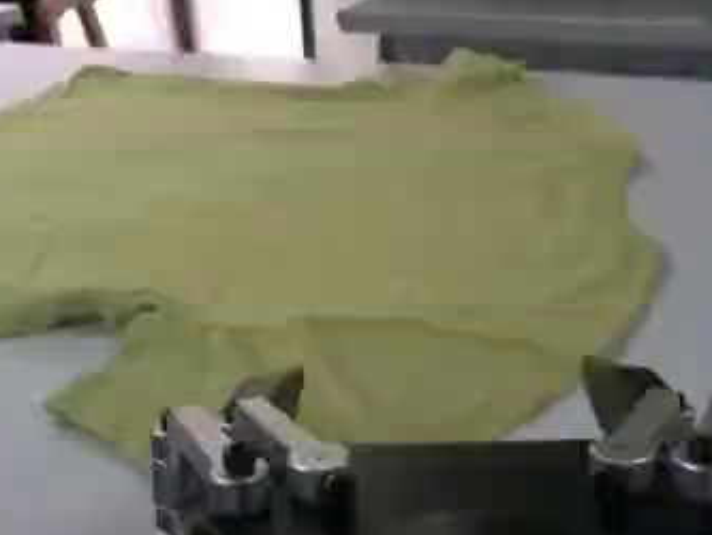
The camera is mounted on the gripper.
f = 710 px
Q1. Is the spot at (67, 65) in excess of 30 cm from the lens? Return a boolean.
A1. true

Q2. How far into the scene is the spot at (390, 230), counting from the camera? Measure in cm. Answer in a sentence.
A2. In this image, the depth of the spot at (390, 230) is roughly 40.7 cm.

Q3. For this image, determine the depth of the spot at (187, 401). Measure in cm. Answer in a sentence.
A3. The distance between the lens and the spot at (187, 401) is 29.6 cm.

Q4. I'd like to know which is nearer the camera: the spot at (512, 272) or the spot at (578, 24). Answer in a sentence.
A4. Out of the spot at (512, 272) and the spot at (578, 24), closest to the camera is the spot at (512, 272).

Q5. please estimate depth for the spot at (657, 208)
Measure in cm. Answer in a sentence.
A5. The distance between the camera and the spot at (657, 208) comes out to 40.8 cm.

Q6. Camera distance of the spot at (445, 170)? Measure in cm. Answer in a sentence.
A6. Relative to the camera, the spot at (445, 170) sits at a depth of 47.4 cm.

